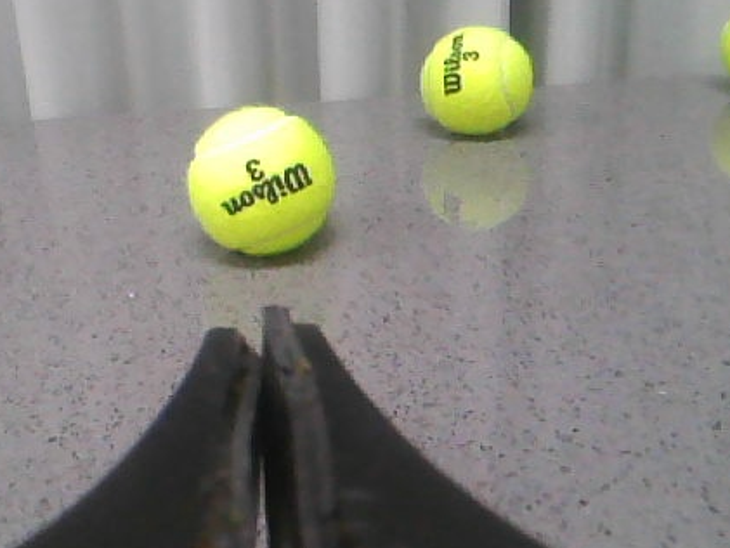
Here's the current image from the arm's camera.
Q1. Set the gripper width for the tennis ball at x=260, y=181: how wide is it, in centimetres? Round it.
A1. 7

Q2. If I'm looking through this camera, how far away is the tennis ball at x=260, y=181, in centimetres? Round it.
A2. 36

